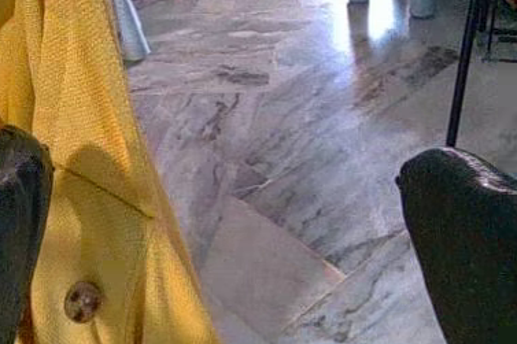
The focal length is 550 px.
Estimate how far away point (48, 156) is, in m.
0.097
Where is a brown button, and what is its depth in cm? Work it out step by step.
Location: (85, 298)
Endpoints: (71, 318), (93, 283)
Apparent span = √((93 − 71)² + (318 − 283)²) = 41 px
Physical span ≈ 1.0 cm
Distance from the camera = focal length × physical span / apparent span = 550 × 1.0 / 41 = 13.4 cm
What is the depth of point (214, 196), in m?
1.237
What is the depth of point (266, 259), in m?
1.072
